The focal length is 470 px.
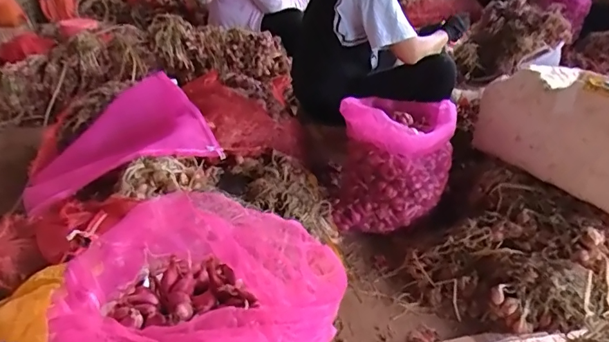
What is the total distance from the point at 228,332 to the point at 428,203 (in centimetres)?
101.2

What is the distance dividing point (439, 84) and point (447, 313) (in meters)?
0.801

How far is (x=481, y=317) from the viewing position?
108.5 cm

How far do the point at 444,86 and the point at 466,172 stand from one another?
303mm

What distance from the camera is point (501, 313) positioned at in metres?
1.055

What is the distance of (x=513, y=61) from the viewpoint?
173.0 cm

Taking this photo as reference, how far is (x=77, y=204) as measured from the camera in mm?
1117

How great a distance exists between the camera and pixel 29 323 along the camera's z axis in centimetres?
76.4

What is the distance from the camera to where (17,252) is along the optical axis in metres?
1.000

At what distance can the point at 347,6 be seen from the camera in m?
1.516

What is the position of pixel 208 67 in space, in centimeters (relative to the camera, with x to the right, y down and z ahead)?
(-43.6, -46.9, 212.8)

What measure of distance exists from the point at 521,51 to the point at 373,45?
594 mm

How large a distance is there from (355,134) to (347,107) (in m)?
0.084

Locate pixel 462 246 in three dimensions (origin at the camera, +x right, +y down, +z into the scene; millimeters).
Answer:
(408, 195, 1210)

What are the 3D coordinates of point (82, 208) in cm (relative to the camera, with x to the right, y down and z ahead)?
(-52.5, 8.9, 110.8)

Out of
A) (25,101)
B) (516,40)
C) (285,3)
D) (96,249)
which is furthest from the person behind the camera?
(285,3)

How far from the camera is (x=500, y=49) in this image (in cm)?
177.0

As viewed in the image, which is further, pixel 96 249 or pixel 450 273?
pixel 450 273

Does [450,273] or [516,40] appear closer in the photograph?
[450,273]

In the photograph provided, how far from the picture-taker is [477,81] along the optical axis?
1836mm

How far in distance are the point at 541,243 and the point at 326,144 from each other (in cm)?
79.3

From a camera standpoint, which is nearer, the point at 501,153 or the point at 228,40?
the point at 501,153

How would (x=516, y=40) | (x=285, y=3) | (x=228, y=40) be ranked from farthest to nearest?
(x=285, y=3), (x=228, y=40), (x=516, y=40)
